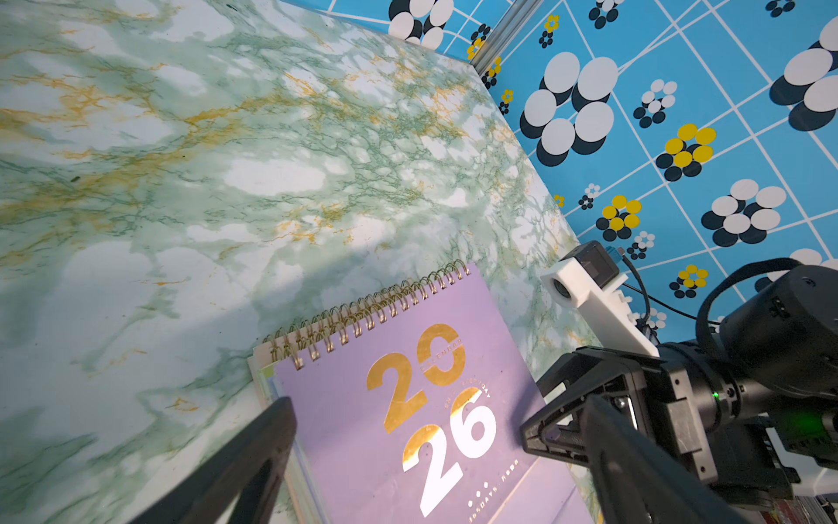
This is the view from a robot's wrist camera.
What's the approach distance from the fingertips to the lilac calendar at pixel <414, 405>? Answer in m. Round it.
Estimated 0.06 metres.
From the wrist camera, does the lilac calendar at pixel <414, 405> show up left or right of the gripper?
Left.
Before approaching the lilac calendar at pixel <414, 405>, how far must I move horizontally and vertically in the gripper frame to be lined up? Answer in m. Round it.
You'd move 0.01 metres left and 0.07 metres down.
